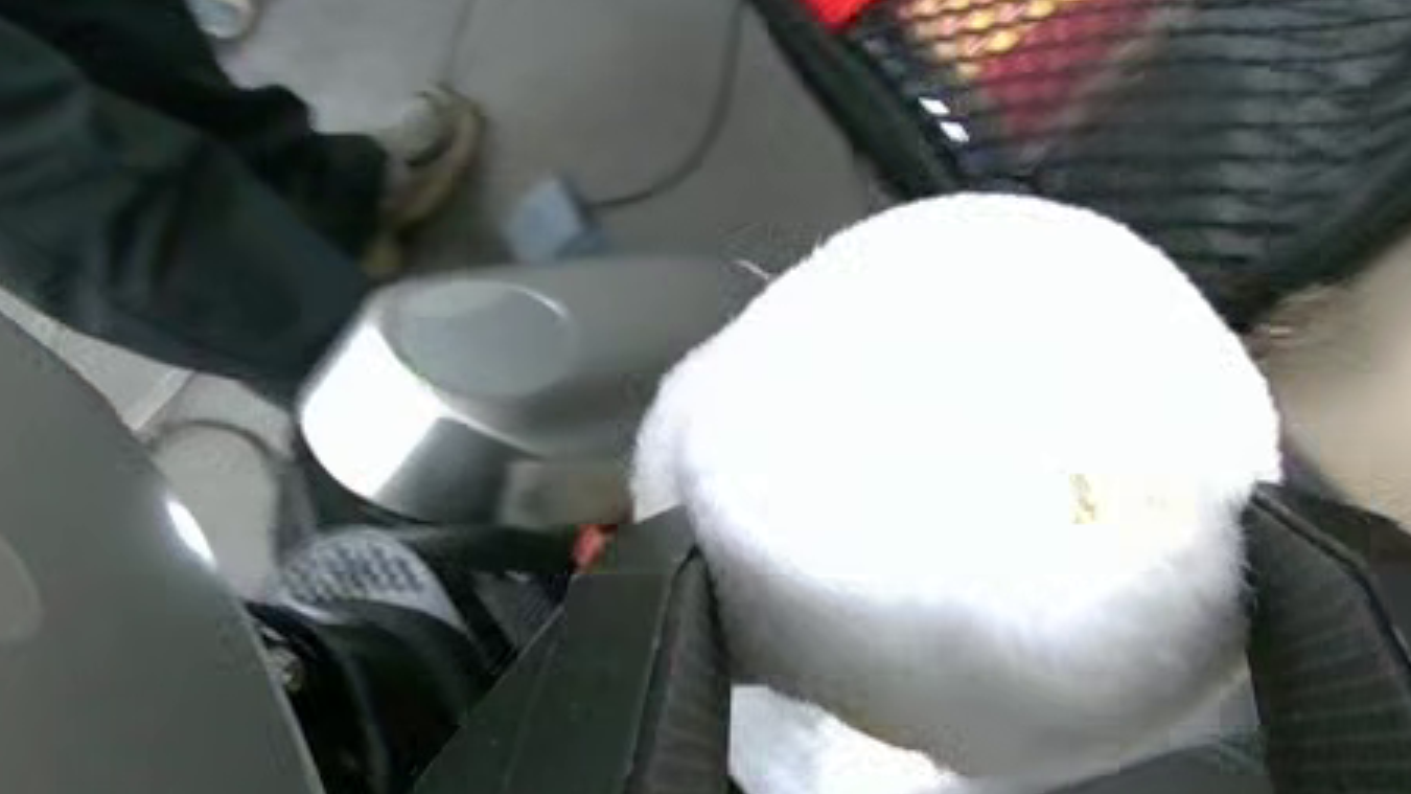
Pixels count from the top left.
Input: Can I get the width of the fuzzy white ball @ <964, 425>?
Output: My estimate is 4.7 centimetres.
